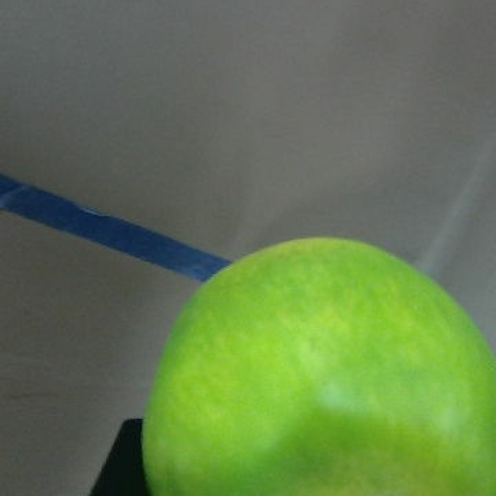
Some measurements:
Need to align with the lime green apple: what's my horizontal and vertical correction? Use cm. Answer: 0.0 centimetres to the right; 2.4 centimetres up
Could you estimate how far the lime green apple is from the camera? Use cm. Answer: 12.7 centimetres
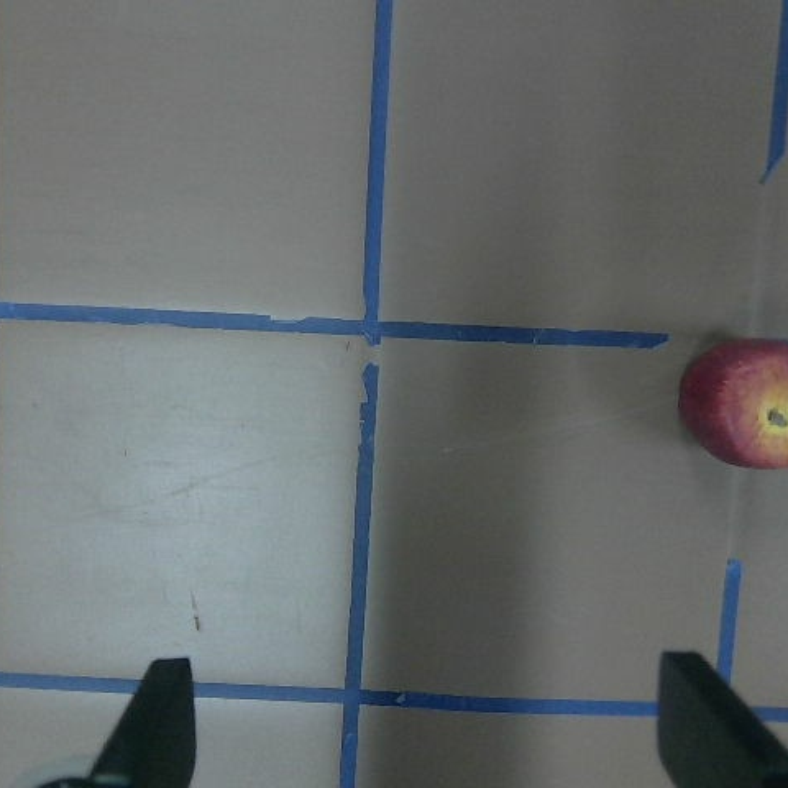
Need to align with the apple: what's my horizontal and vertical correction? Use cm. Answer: 20.0 centimetres to the right; 2.6 centimetres up
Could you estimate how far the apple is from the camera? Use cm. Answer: 41.3 centimetres
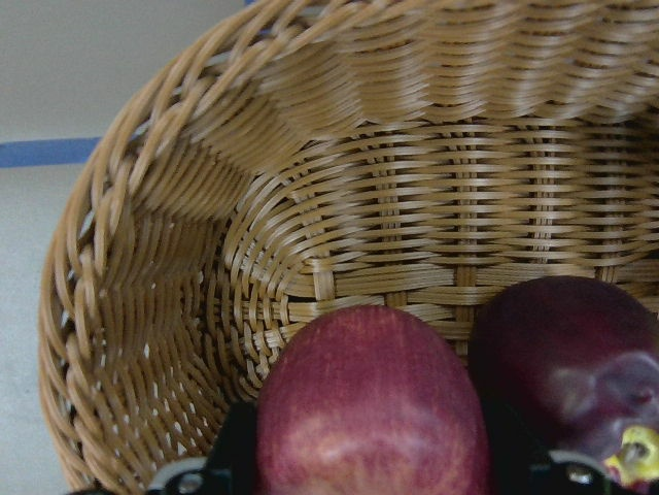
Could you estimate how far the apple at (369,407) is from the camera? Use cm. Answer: 11.6 centimetres
